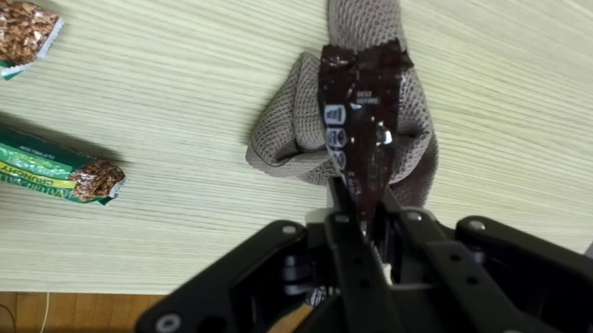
1. How far is pixel (137, 285) from me, looking through this camera in centimetres? Format: JSON
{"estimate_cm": 40.1}
2. Let me check the distance from the crumpled brown cloth @ (285, 129) to the dark brown wrapped candy bar @ (364, 100). Answer in centimetres. Format: JSON
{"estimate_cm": 20.0}
3. Which is nearer to us in this shot, the crumpled brown cloth @ (285, 129) or pixel (535, 155)? Format: JSON
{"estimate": "crumpled brown cloth @ (285, 129)"}
